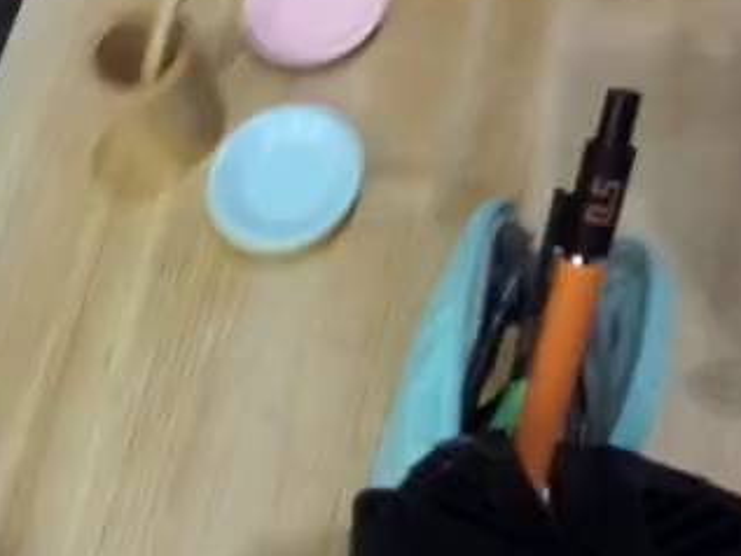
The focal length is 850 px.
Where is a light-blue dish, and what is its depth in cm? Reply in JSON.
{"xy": [286, 164], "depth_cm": 43.7}
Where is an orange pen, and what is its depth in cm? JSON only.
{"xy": [604, 176], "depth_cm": 17.5}
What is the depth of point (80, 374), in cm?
43.0
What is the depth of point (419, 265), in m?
0.42
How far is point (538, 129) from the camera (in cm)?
43.0
